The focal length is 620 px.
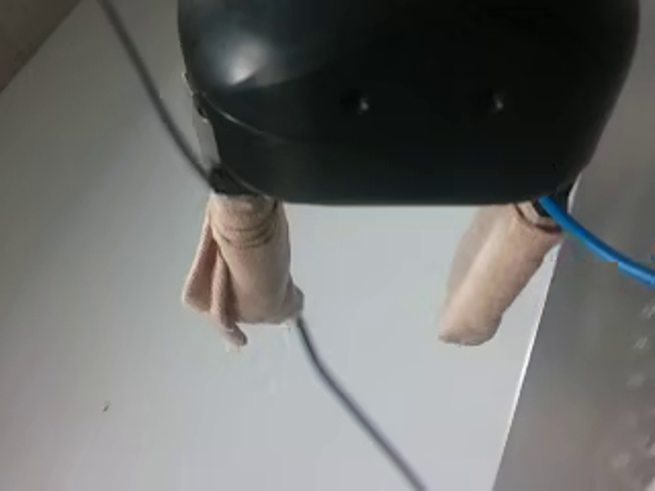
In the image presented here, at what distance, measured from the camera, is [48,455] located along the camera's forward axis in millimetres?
1252

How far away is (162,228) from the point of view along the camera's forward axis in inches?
59.97

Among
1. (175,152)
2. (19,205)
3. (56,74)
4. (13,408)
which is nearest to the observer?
(13,408)

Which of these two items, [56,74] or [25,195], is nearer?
[25,195]

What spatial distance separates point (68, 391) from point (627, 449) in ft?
4.202

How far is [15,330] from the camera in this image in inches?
59.14

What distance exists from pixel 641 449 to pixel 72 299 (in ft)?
4.684

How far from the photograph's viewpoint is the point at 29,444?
1.282m

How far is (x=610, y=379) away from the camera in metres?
0.291

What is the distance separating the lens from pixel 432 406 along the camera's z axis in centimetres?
112.2

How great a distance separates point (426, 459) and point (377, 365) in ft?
0.667

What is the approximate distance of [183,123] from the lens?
1747 mm

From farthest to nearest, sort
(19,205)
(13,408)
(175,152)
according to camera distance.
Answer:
(19,205), (175,152), (13,408)

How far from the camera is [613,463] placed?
26.9cm

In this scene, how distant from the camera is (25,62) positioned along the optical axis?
2324mm

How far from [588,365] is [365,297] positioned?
39.53 inches

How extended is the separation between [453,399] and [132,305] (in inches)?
29.32

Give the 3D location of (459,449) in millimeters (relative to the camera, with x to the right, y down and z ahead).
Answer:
(228, 352, 1063)

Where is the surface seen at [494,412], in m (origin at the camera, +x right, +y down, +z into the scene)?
(0.293, 0.294, 1.082)

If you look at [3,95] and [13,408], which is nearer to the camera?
[13,408]

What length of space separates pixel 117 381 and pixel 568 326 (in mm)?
1162

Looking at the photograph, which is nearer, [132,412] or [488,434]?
[488,434]

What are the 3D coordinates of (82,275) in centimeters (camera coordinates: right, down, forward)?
(-59.4, 7.3, 152.6)
